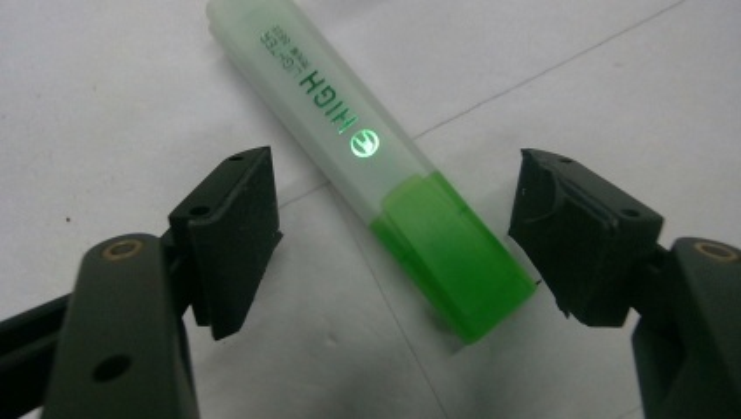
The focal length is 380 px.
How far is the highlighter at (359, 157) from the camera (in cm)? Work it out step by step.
Physical span ~ 2.3 cm
Opposite edges: (332, 181), (397, 125)
Span in the image = sqrt((397 - 332)**2 + (181 - 125)**2) = 86 px
Distance = focal length * physical span / span in the image = 380 * 2.3 / 86 = 10.2 cm
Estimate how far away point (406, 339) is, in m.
0.104
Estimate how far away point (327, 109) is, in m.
0.100
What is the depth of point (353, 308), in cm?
10.6
